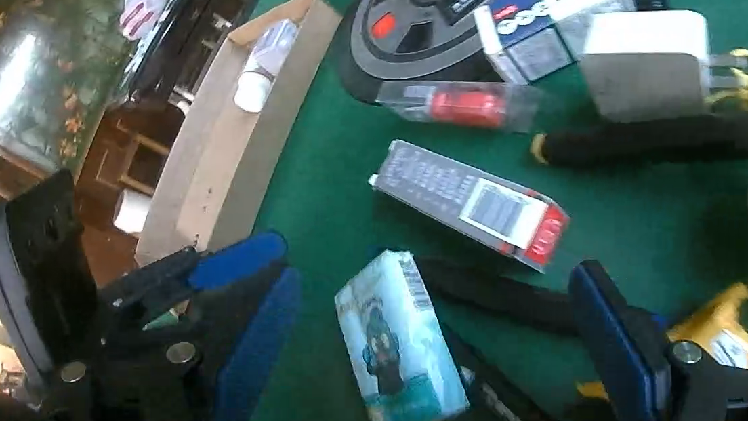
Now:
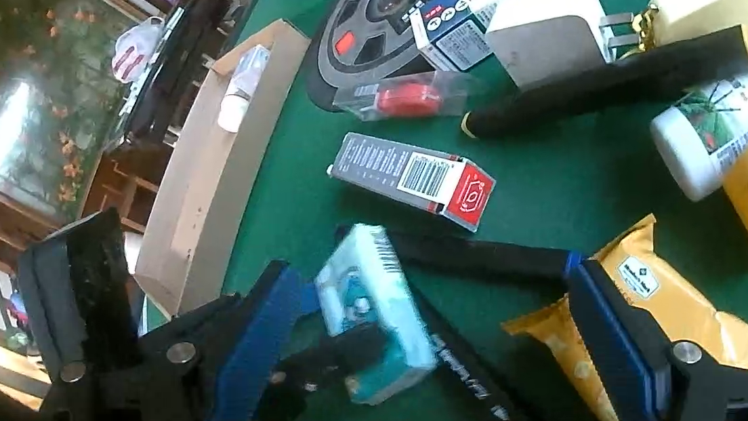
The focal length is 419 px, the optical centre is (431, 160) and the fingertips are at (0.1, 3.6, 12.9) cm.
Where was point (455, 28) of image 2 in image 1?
[532, 36]
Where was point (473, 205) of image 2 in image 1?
[546, 246]
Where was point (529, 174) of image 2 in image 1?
[605, 215]
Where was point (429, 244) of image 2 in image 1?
[480, 283]
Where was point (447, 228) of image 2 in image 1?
[511, 268]
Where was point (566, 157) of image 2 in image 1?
[648, 203]
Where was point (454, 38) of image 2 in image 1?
[529, 46]
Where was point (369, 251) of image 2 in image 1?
[398, 284]
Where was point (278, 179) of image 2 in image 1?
[301, 171]
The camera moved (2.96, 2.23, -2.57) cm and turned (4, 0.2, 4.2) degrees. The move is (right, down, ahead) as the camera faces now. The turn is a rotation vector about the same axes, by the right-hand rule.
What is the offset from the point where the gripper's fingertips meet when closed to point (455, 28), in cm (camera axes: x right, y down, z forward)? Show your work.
In image 1: (532, 36)
Lens distortion: small
With the camera's turn undone = (532, 36) rotated by (-4, -0.2, -4.2) degrees = (520, 60)
Shift in x = 520 - 455 = 65 px
Pixels from centre = 520 - 431 = 89 px
Depth = (focal length × move right - pixels from centre × move ahead) / shift = (419 × 2.96 - 89 × (-2.57)) / 65 = (1240.24 - (-228.73)) / 65 = 1468.97 / 65 = 22.6 cm
Right of the camera ≈ 1.3 cm
Down from the camera ≈ -7.4 cm
From the fingertips = (right, down, depth) - fingertips = (1.3, -7.4, 22.6) - (0.1, 3.6, 12.9) = (1.2, -11.0, 9.7) cm
Between the fingers? no
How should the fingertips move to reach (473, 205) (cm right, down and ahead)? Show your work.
In image 1: (546, 246)
Lens distortion: small
With the camera's turn undone = (546, 246) rotated by (-4, -0.2, -4.2) degrees = (553, 268)
Shift in x = 553 - 473 = 80 px
Pixels from centre = 553 - 431 = 122 px
Depth = (focal length × move right - pixels from centre × move ahead) / shift = (419 × 2.96 - 122 × (-2.57)) / 80 = (1240.24 - (-313.54)) / 80 = 1553.78 / 80 = 19.4 cm
Right of the camera = (x - centre x) × depth / focal length = (473 - 431) × 19.4 / 419 = 1.9 cm
Down from the camera = (y - centre y) × depth / focal length = (205 - 160) × 19.4 / 419 = 2.1 cm
From the fingertips = (right, down, depth) - fingertips = (1.9, 2.1, 19.4) - (0.1, 3.6, 12.9) = (1.8, -1.5, 6.5) cm
Between the fingers? no
